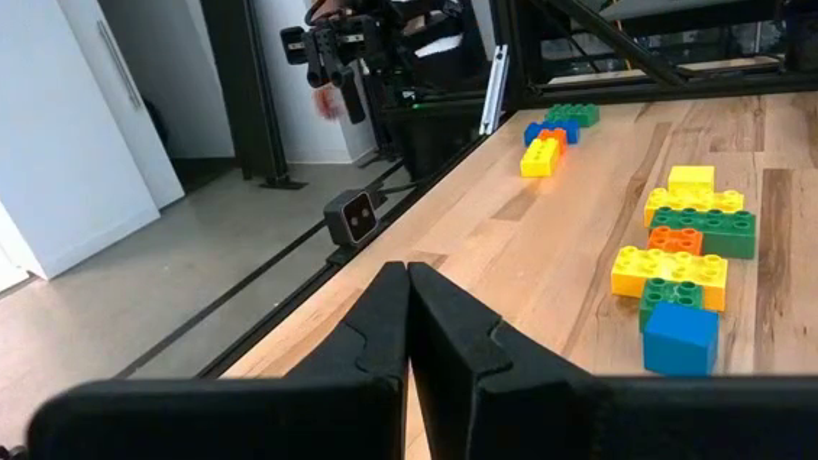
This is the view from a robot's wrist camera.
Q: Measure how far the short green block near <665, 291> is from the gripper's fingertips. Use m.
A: About 0.25 meters
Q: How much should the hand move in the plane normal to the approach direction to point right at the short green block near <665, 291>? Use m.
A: 0.17 meters right, 0.10 meters down
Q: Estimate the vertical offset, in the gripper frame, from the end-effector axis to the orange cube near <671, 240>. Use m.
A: 0.09 meters down
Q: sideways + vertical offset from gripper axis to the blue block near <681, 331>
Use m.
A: 0.16 meters right, 0.10 meters down
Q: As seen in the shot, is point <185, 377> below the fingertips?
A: Yes
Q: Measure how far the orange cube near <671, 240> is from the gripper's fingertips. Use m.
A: About 0.31 meters
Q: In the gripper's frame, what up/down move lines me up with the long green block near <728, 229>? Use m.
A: 0.08 meters down
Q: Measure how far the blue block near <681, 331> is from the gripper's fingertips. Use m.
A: About 0.22 meters
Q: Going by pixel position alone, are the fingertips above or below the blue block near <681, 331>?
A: Above
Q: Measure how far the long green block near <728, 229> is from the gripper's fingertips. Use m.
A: About 0.34 meters
